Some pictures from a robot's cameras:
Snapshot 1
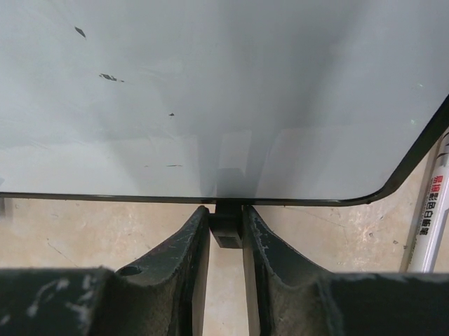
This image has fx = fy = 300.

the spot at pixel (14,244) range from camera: 198 mm.
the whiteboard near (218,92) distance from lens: 81 mm.
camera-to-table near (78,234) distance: 189 mm.
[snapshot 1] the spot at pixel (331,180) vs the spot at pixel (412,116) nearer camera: The spot at pixel (412,116).
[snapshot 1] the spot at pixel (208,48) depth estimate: 70 mm.
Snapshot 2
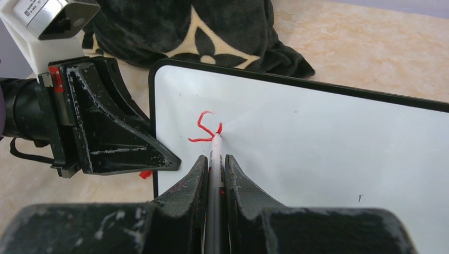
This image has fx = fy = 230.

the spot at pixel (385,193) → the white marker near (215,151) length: 132 mm.
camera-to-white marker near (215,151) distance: 160 mm.
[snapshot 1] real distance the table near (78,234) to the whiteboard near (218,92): 152 mm.
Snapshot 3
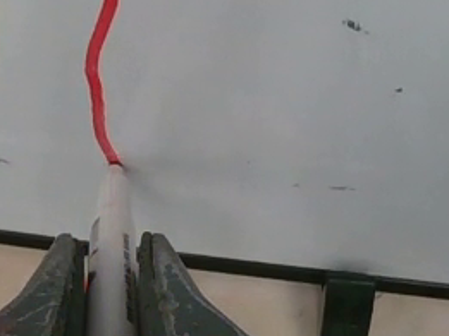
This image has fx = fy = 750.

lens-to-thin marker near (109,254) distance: 126 mm.
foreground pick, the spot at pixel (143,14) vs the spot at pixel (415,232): The spot at pixel (143,14).
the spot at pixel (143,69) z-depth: 179 mm.
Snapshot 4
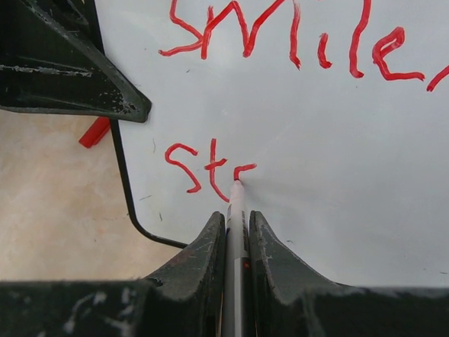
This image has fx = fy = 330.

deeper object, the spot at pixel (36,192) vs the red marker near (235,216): The spot at pixel (36,192).
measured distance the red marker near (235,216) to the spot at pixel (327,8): 100 mm.
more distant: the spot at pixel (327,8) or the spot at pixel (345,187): The spot at pixel (345,187).
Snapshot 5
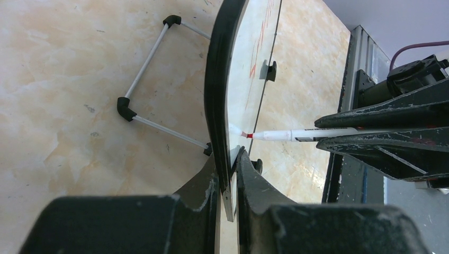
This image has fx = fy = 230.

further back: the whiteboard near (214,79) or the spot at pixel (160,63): The spot at pixel (160,63).
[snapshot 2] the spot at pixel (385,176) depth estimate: 165 mm.
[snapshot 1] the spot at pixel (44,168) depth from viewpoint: 130 mm.
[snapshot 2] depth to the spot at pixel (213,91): 184 mm.
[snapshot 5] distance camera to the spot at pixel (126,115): 225 mm.
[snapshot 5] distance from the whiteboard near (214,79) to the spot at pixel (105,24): 237 mm.
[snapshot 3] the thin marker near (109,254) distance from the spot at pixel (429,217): 102 mm.
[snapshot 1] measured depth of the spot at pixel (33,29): 70 mm.
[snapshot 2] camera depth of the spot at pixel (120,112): 206 mm.
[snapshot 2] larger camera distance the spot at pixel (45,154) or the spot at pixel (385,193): The spot at pixel (45,154).
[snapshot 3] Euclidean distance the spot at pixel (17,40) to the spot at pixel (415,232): 114 mm.
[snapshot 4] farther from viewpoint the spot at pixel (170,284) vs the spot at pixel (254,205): The spot at pixel (254,205).
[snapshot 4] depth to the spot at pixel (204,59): 171 mm.
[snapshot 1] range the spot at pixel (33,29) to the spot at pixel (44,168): 75 mm.
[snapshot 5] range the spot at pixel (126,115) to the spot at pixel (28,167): 85 mm.
